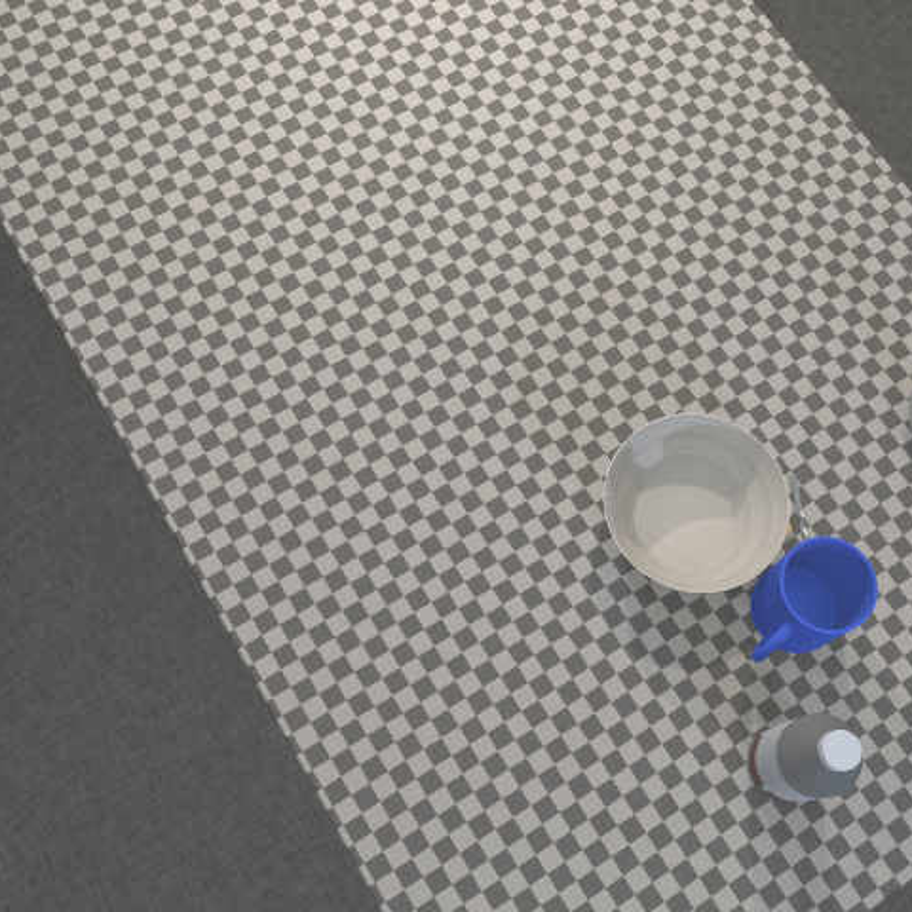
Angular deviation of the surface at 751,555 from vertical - 30 deg
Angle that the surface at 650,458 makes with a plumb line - 33 deg
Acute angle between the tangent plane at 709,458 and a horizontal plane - 57 deg
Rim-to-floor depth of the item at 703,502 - 6.3 cm
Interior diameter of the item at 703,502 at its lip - 16.7 cm
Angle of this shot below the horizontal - 71 deg
